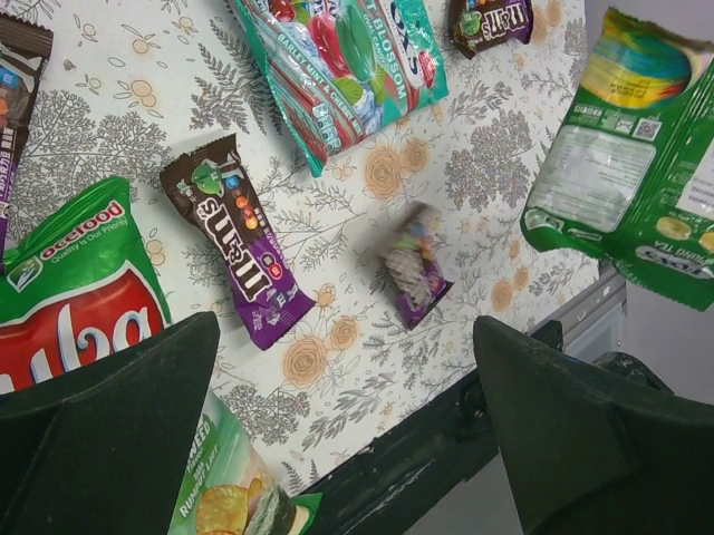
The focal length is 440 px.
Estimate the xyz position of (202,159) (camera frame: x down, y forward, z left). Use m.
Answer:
(-0.070, 0.273, 0.091)

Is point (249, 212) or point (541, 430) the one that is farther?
point (249, 212)

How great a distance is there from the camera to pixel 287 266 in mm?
318

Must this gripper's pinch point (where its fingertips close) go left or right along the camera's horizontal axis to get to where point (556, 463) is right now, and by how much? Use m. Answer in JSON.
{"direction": "right", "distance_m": 0.045}

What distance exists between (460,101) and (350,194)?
0.530ft

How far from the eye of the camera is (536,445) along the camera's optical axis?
10.1 centimetres

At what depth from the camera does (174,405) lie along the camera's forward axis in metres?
0.114

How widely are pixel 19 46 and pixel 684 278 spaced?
390 millimetres

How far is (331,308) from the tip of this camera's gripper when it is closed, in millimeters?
214

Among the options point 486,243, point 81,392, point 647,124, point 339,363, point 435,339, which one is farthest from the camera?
point 486,243

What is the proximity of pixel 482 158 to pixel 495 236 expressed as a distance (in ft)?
0.285

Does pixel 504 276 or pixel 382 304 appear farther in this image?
pixel 504 276

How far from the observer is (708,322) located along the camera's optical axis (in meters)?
0.616

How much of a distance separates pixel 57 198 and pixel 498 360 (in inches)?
9.71

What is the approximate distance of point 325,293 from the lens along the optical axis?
0.357 m

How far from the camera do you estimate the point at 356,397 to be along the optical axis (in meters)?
0.390

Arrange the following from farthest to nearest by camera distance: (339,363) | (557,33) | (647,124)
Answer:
(557,33) > (339,363) > (647,124)

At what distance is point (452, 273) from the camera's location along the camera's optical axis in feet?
1.464

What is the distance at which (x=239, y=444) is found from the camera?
0.269 m

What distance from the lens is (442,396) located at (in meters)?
0.461

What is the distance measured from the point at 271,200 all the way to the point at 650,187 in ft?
0.808

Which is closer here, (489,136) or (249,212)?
(249,212)

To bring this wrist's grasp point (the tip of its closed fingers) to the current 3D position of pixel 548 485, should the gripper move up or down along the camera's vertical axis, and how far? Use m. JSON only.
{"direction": "down", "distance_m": 0.029}

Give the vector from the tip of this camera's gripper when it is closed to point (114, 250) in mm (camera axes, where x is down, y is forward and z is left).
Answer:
(-29, 65, 114)

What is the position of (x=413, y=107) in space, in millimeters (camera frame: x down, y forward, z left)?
(-139, 369, -55)

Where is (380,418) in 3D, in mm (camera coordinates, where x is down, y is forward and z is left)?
(138, 410, -31)

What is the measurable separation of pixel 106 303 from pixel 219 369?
0.122 metres
